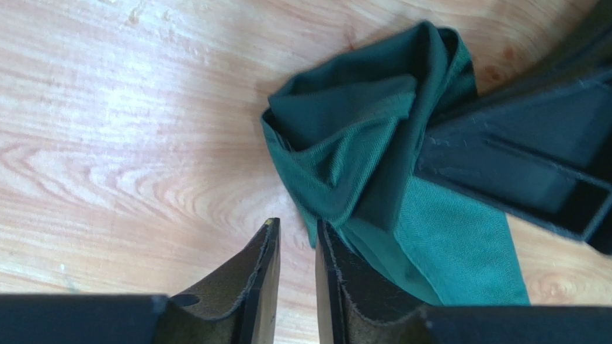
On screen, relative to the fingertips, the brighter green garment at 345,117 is higher.
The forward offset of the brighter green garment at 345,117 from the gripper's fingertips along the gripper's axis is 1.6 inches.
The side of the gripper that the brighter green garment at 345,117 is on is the right.
